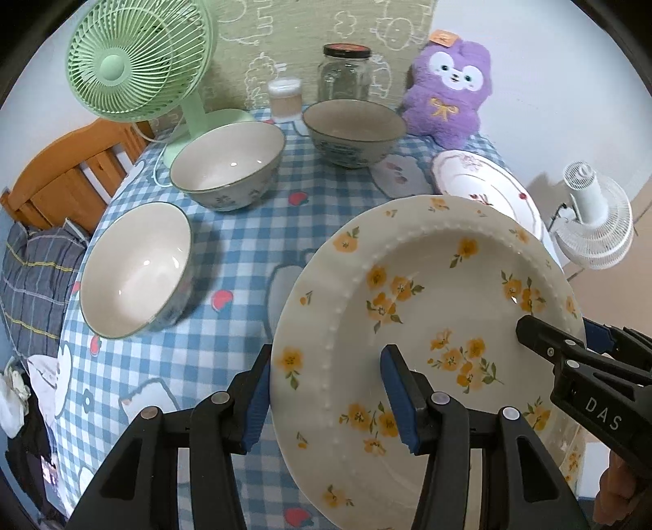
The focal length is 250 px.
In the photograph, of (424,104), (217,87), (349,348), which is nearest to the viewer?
(349,348)

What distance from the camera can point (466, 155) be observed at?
11.57 inches

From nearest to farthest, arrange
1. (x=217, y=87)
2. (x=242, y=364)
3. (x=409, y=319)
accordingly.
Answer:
(x=409, y=319) < (x=242, y=364) < (x=217, y=87)

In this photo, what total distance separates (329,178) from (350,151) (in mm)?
57

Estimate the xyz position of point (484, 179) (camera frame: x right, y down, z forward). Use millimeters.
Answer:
(234, -158, 301)

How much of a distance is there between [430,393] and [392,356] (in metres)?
0.029

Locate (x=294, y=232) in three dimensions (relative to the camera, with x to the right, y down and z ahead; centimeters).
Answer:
(-3.6, -5.4, 25.5)

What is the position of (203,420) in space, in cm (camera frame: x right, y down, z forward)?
(-3.8, 4.2, 6.1)

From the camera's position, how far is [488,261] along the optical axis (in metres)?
0.134

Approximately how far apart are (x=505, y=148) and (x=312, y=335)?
2.160 ft

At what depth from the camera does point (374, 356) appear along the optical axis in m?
0.122

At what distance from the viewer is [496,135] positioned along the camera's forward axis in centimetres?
40.9

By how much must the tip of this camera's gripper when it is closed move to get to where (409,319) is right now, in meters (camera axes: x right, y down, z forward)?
(0.045, -0.015, 0.002)

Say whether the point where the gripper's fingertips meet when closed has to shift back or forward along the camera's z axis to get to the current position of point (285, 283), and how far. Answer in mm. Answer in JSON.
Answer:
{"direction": "forward", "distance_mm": 99}

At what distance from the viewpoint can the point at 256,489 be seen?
14.8 cm

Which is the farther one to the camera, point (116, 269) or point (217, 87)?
point (217, 87)

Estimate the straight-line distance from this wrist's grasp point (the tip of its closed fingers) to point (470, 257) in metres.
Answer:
0.101

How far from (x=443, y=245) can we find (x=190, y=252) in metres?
0.168

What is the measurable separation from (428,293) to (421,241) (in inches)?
1.23

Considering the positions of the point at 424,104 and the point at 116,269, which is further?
the point at 424,104

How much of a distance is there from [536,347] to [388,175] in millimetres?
271

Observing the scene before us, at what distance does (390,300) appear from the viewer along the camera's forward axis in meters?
0.131

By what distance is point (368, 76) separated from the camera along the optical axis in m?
0.284

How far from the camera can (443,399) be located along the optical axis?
0.072m

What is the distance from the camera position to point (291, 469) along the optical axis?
0.080 meters

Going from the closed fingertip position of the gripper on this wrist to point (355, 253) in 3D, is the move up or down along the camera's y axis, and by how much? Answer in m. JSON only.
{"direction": "up", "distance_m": 0.050}

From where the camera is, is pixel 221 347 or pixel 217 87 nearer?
pixel 221 347
